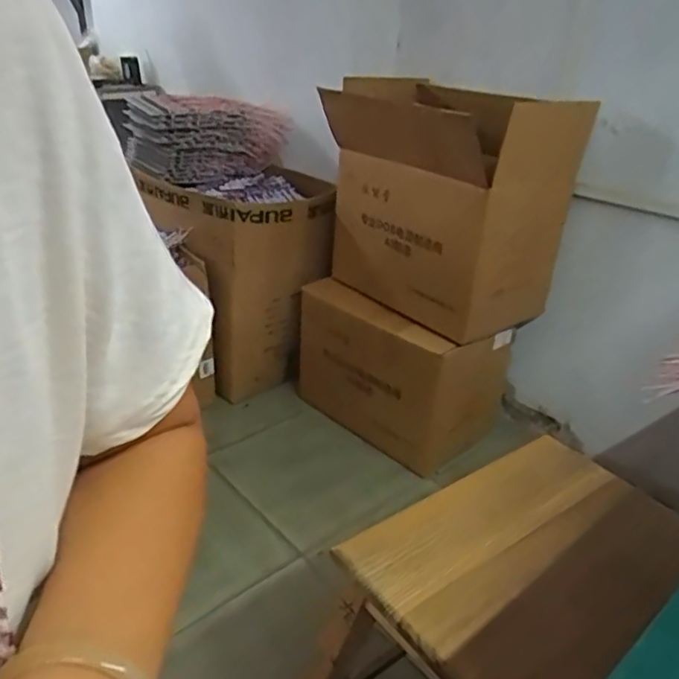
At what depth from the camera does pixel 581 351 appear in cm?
141.0

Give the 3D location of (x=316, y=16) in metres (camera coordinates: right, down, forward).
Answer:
(-0.065, -0.892, 1.635)

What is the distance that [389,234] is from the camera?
1383 mm

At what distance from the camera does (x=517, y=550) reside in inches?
24.27

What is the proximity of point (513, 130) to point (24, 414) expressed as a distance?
3.831 feet

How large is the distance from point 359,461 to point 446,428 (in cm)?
22.7

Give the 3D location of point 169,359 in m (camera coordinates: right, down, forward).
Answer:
(-0.083, 0.010, 0.290)

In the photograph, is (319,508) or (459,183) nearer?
(459,183)

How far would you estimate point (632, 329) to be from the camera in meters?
1.236

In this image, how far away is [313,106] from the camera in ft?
5.496

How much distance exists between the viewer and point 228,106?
177.7 centimetres

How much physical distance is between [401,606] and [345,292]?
38.68 inches

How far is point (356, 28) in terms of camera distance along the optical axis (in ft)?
5.199

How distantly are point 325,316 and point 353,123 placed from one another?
1.589ft

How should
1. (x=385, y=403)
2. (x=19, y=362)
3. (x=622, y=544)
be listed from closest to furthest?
1. (x=19, y=362)
2. (x=622, y=544)
3. (x=385, y=403)

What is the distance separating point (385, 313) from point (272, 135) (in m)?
0.768

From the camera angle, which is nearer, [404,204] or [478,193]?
[478,193]

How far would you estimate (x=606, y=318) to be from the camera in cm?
130.5

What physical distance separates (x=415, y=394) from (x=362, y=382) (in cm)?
14.4

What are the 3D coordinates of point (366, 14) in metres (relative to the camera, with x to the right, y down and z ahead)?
(0.072, -0.863, 1.575)

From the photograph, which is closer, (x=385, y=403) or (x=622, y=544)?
(x=622, y=544)

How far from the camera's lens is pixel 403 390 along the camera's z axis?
1.428 metres

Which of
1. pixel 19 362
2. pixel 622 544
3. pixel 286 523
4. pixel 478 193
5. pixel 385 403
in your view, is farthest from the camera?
pixel 385 403
